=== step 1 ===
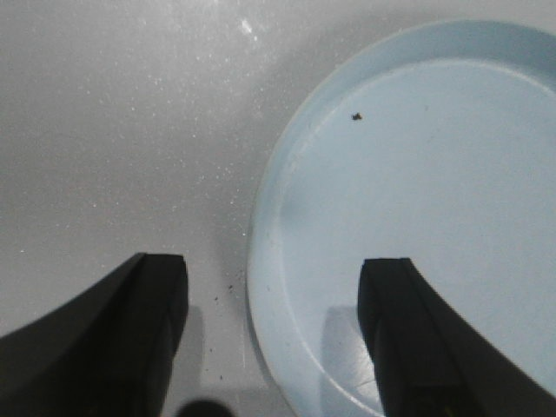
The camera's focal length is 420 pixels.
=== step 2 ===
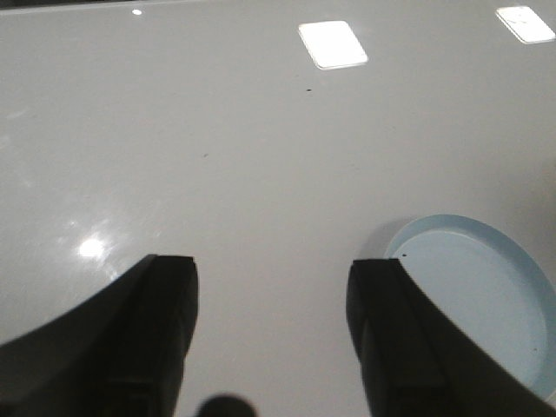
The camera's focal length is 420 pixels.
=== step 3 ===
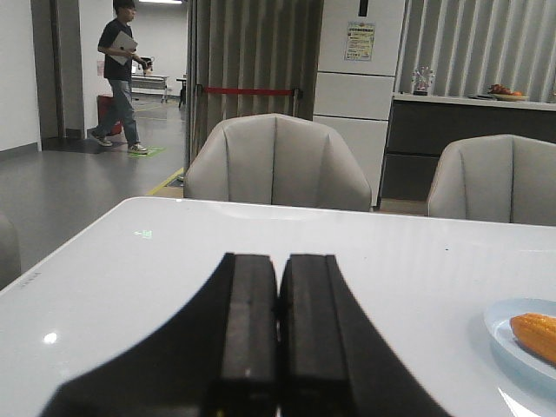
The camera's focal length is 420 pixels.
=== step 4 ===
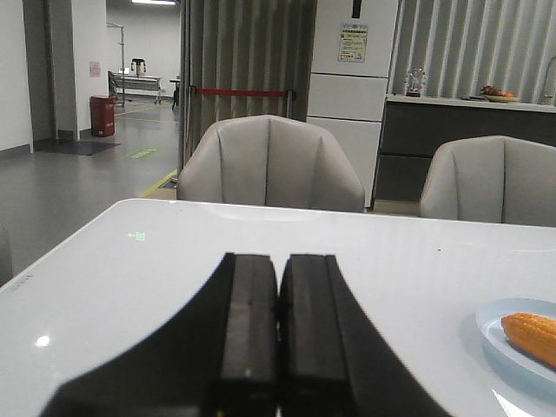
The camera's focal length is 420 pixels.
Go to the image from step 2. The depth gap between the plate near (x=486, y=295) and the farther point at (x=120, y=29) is 10.2 centimetres.
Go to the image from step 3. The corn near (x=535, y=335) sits 45.9 centimetres from the camera.
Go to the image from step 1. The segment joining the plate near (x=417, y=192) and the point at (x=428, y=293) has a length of 9.5 centimetres.
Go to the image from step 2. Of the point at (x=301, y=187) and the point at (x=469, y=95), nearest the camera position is the point at (x=301, y=187).
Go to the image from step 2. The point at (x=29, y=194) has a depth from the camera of 39.9 centimetres.
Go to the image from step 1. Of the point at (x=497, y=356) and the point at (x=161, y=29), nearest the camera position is the point at (x=497, y=356).
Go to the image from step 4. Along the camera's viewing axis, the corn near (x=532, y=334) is 45.9 centimetres out.
